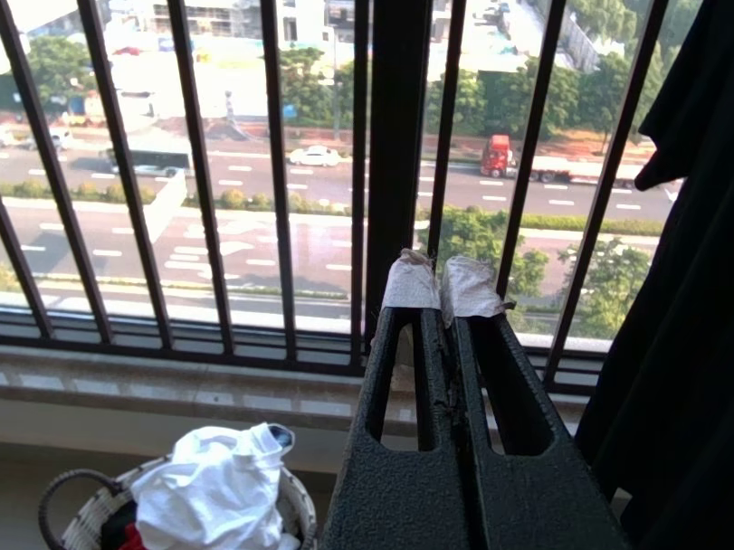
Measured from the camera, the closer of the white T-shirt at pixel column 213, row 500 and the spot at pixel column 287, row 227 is the white T-shirt at pixel column 213, row 500.
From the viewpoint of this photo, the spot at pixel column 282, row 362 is 116.4cm away.
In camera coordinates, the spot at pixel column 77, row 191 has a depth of 103.0cm.
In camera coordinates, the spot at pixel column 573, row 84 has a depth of 82.9cm.
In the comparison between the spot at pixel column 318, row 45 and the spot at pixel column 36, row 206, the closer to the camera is the spot at pixel column 318, row 45.
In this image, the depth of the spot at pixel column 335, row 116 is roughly 90.4cm.
